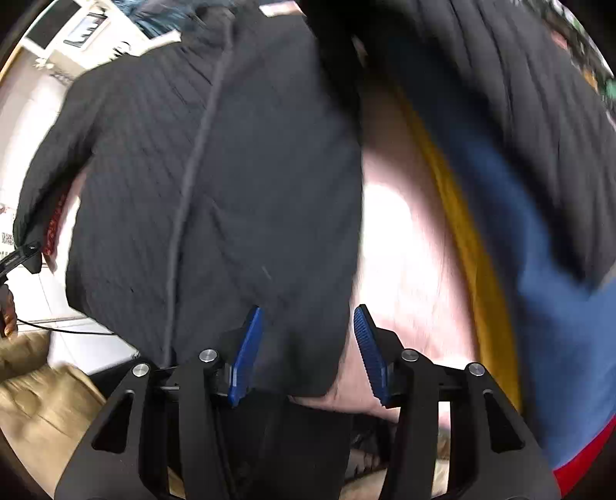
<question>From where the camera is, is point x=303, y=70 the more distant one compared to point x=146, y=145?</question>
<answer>No.</answer>
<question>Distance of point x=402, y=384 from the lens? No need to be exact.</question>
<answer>About 65 millimeters.</answer>
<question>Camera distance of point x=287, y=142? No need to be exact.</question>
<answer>About 213 millimeters.</answer>
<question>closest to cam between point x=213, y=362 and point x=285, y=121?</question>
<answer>Point x=213, y=362.</answer>
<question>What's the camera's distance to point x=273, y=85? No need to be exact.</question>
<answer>About 217 millimeters.</answer>
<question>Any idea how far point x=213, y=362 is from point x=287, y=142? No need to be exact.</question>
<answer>About 202 millimeters.</answer>
